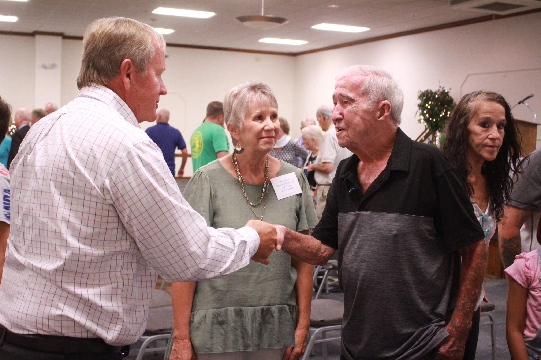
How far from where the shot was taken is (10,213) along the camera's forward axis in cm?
137

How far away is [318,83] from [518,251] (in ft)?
40.8

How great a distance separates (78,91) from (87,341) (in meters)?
12.2

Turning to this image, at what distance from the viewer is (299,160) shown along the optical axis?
23.3ft

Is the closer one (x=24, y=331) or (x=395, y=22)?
(x=24, y=331)

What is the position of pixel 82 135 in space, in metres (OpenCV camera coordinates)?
(-0.47, -0.11, 1.24)

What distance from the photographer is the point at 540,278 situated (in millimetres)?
1943

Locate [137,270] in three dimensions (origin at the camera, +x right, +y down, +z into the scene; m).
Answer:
(-0.36, 0.25, 1.35)

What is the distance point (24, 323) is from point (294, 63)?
1503cm

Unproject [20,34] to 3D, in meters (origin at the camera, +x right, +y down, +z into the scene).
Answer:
(-6.20, -3.62, 12.26)

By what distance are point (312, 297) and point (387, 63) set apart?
8.30 meters

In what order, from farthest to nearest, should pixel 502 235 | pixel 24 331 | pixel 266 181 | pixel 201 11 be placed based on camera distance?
pixel 201 11 → pixel 502 235 → pixel 266 181 → pixel 24 331

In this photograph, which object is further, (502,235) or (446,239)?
(502,235)

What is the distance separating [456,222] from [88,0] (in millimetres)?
8662

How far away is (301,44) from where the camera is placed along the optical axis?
13492 mm

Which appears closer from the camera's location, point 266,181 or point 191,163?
point 266,181

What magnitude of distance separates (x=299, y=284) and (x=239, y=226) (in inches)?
14.2

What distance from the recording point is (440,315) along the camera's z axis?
1.55 metres

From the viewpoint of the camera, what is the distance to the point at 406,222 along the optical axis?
5.02ft

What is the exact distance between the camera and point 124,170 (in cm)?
122

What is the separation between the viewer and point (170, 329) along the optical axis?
282 cm

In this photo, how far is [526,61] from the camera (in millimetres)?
8641

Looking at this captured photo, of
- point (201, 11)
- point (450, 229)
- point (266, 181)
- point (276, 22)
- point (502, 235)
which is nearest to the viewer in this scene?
point (450, 229)
